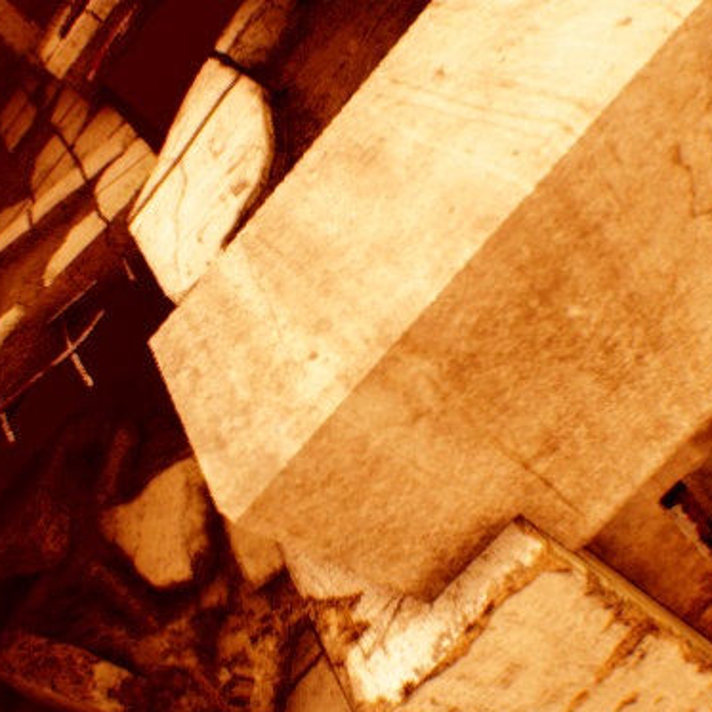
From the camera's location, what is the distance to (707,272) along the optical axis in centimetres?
86

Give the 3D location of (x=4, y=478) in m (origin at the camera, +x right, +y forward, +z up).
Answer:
(-4.92, 8.26, -1.71)

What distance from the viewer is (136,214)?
167cm

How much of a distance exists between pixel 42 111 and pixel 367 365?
6.96 meters

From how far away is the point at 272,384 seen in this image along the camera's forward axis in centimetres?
74

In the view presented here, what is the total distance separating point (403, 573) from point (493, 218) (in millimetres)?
523

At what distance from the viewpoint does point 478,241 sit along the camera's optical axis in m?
0.66

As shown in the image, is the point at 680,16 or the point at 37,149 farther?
the point at 37,149

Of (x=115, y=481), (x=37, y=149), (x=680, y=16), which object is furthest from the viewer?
(x=37, y=149)

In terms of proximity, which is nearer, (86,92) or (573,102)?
(573,102)

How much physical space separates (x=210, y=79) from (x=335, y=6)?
41 cm

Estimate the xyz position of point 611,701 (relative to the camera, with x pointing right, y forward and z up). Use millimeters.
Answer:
(557, 1357, -759)

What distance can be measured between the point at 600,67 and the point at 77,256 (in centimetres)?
390

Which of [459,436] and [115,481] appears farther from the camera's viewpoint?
[115,481]

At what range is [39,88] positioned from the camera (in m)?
6.55

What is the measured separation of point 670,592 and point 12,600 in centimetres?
516

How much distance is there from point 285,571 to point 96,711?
158cm

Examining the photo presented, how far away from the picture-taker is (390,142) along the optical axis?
84 cm

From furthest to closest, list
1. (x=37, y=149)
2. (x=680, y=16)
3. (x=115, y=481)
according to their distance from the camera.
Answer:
(x=37, y=149)
(x=115, y=481)
(x=680, y=16)

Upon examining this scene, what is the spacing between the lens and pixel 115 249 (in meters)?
4.04

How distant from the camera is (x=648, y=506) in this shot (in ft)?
4.68

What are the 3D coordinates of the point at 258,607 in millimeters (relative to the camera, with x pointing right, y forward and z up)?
(-707, 4321, -1810)

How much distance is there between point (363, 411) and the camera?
2.28ft
